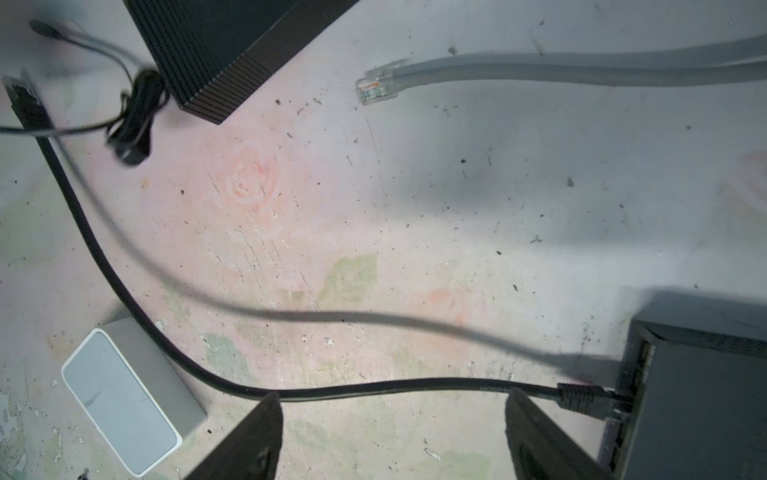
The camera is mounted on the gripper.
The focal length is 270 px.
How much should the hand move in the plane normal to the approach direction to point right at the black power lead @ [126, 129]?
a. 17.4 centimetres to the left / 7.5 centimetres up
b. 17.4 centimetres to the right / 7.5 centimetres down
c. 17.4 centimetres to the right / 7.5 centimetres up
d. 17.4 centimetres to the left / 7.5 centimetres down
a
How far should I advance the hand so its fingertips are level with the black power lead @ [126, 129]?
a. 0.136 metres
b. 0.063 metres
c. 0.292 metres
a
